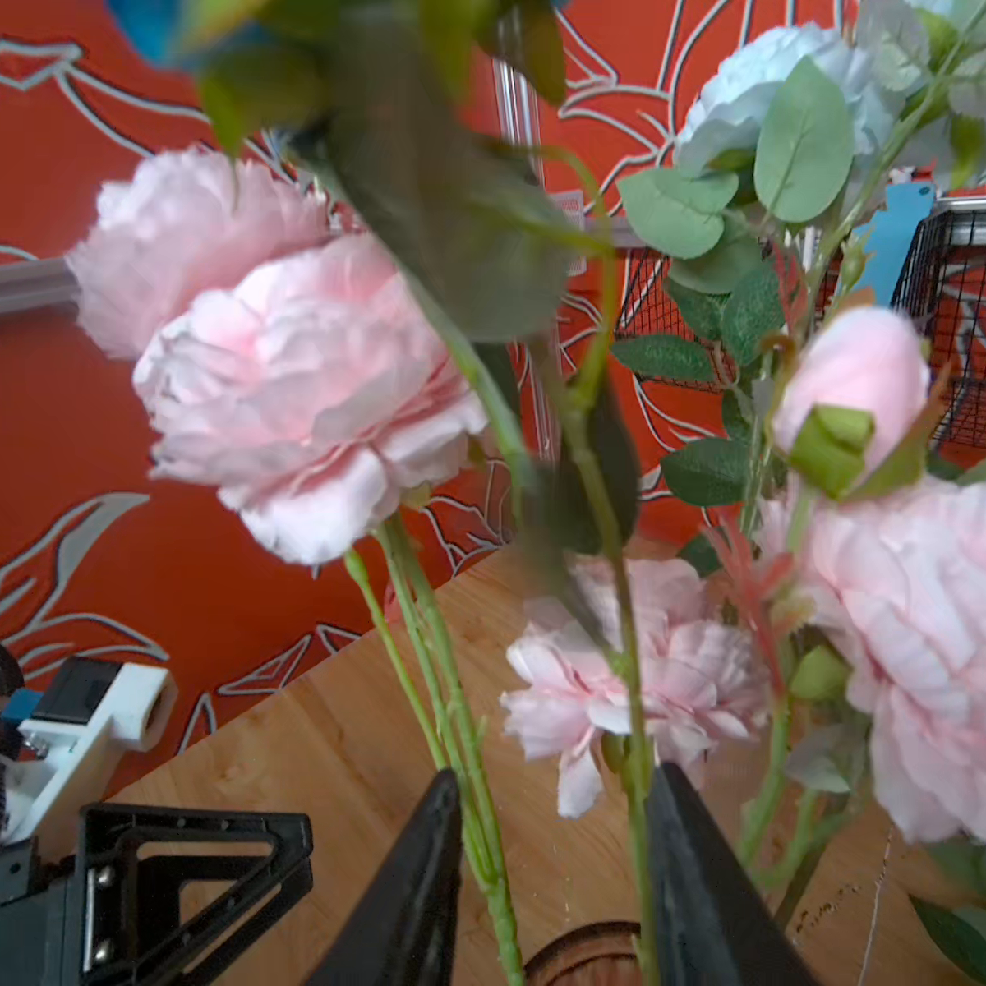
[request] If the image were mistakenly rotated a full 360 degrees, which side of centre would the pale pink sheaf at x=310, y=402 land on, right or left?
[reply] left
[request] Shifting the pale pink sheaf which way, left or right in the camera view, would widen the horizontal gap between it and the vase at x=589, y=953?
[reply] left
